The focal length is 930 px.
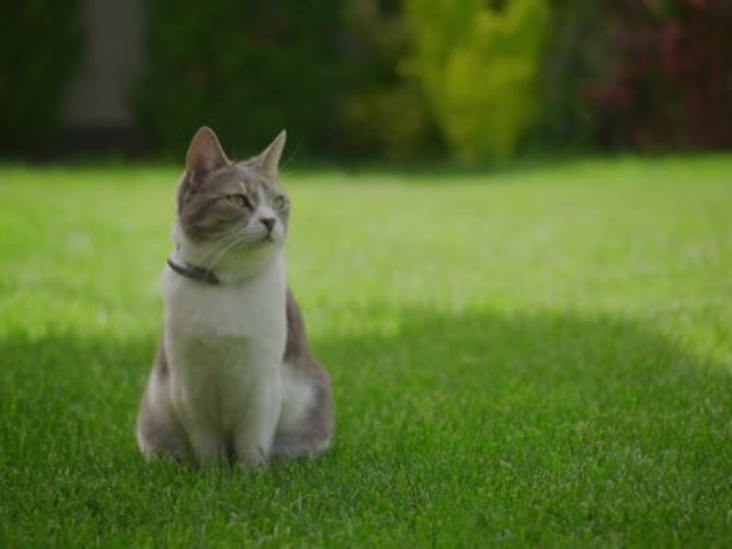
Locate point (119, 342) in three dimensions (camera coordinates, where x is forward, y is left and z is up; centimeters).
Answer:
(421, 113, -31)

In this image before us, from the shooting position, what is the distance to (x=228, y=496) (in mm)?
2504

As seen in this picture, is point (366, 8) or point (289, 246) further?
point (366, 8)

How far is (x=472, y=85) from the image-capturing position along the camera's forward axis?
11.2 metres

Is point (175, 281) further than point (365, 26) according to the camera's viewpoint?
No

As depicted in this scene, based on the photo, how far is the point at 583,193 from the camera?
8.43 meters

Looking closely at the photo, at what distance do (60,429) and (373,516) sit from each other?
1.21 metres

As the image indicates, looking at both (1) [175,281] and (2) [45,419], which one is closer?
(1) [175,281]

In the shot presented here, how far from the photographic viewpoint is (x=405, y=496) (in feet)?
8.38

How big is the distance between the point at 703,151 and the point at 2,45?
816cm

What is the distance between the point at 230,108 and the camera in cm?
1121

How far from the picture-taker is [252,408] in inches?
103

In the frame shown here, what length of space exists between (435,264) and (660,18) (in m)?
6.69

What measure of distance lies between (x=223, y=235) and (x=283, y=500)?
736 mm

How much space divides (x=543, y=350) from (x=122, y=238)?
348cm

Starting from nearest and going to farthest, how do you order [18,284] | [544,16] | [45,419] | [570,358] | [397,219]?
1. [45,419]
2. [570,358]
3. [18,284]
4. [397,219]
5. [544,16]

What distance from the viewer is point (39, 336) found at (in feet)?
13.8

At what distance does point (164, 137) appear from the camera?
1144cm

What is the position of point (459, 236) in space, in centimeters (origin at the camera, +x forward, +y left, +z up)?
(671, -67, 27)

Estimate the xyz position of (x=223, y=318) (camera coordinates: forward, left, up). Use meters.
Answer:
(2.50, 0.38, -0.12)

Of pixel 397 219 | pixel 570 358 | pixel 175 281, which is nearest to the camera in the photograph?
pixel 175 281

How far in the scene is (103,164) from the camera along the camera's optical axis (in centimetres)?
1074

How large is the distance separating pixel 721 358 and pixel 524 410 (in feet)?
3.21
